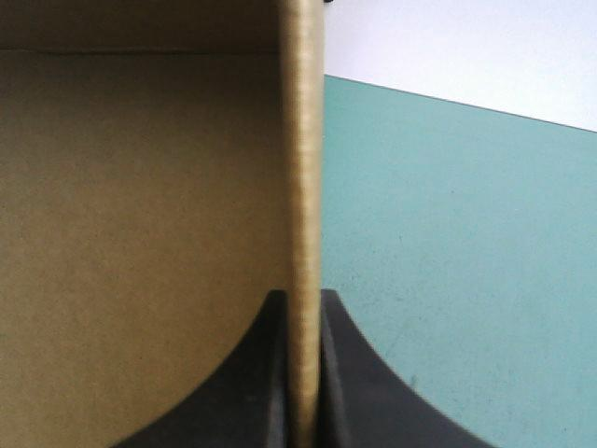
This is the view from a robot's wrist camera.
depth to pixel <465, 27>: 0.606 meters
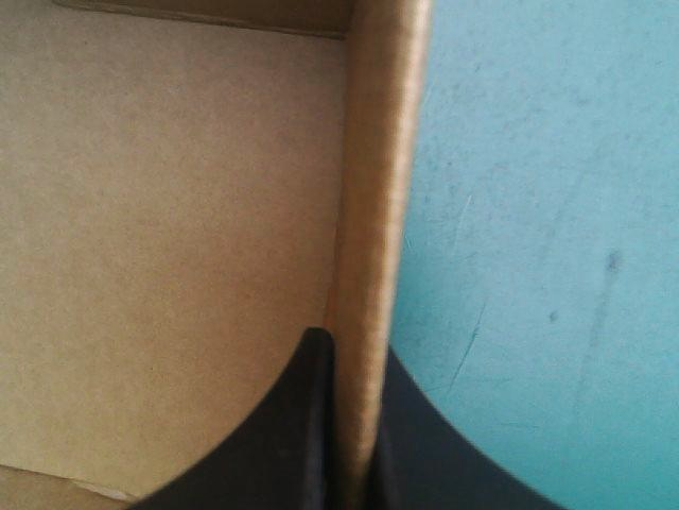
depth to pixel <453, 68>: 0.253 meters
